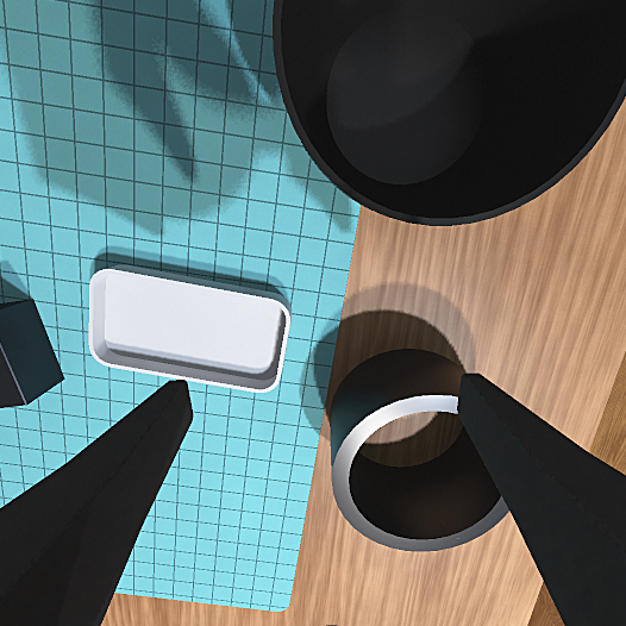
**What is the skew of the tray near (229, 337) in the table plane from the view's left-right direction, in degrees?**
11

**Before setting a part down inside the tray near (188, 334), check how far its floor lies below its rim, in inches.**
0.4

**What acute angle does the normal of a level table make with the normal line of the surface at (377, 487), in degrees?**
90

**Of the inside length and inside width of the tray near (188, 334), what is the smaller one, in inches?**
2.0

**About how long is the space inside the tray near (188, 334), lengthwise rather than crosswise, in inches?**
4.0

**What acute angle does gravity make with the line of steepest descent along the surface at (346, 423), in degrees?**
0

